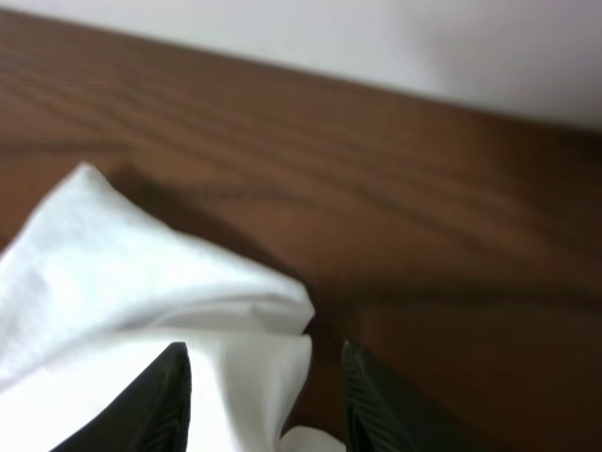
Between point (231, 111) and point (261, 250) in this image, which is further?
point (231, 111)

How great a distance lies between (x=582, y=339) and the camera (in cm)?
14.2

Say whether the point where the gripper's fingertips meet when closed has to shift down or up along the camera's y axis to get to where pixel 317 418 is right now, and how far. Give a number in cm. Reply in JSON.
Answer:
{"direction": "down", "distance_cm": 3.1}

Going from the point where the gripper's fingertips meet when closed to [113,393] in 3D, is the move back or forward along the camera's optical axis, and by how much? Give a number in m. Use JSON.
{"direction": "forward", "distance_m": 0.030}

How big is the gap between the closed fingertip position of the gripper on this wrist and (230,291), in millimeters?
56

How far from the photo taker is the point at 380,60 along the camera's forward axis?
0.179 meters

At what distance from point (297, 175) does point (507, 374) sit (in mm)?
106

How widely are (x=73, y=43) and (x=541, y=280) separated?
0.263 metres

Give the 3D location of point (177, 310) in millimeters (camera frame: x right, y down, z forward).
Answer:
(-45, 31, 144)

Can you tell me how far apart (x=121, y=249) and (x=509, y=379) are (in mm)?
142

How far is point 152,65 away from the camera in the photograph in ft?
0.693

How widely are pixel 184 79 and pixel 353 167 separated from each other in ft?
0.331

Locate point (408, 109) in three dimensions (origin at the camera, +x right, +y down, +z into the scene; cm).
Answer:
(4.7, -5.1, 18.4)

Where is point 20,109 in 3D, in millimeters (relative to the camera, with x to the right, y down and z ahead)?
(-155, -64, 210)

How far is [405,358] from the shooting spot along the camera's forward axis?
0.475 ft

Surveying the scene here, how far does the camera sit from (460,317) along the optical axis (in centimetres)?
14.8

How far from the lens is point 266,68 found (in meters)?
0.202

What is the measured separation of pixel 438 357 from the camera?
14.4cm

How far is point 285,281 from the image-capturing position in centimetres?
15.0

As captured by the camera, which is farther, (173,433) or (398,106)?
(398,106)

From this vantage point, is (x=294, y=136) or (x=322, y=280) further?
(x=294, y=136)

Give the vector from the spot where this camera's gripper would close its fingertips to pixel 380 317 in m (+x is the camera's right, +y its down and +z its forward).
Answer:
(0.038, -0.002, 0.056)

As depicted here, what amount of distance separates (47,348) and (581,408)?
0.182m

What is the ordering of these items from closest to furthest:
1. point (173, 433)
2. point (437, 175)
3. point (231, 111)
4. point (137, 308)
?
1. point (173, 433)
2. point (137, 308)
3. point (437, 175)
4. point (231, 111)

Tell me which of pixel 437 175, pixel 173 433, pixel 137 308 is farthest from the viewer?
pixel 437 175

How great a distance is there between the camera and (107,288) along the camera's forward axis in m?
0.147

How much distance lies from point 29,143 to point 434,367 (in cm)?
21.6
